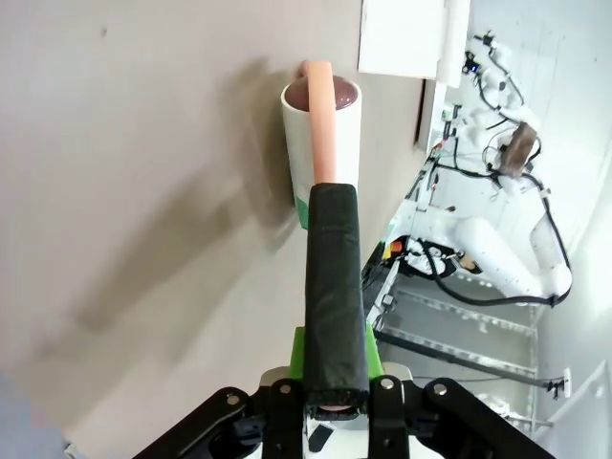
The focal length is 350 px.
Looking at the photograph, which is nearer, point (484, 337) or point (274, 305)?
point (274, 305)

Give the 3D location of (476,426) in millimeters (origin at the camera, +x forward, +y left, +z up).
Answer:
(77, -47, -53)

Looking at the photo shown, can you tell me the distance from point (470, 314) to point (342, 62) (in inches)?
164.06

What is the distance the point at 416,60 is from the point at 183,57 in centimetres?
26.3

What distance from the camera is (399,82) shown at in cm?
47.2

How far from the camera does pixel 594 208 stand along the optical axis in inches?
115.39

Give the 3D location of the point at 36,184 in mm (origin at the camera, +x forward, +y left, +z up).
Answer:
(87, 86, 16)

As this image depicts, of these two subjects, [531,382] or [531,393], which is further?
[531,393]

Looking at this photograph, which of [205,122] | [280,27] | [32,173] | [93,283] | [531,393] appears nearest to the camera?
[32,173]

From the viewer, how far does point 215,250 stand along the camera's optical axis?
0.628 feet

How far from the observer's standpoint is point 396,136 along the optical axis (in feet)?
1.78

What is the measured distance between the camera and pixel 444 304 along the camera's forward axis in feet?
12.91

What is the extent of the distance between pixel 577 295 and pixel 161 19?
162.07 inches

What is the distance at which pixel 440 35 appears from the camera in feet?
0.96

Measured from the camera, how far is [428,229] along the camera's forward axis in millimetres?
1044

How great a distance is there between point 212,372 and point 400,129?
1.641 ft

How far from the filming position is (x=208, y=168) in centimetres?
16.7

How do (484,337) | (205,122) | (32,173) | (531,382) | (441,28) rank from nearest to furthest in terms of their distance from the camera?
(32,173) → (205,122) → (441,28) → (531,382) → (484,337)

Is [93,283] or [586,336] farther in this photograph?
[586,336]

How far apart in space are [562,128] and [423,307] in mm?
2601

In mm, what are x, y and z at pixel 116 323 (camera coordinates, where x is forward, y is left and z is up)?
(134, 84, -39)

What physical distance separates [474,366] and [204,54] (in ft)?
2.85

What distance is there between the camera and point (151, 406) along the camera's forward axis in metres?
0.17
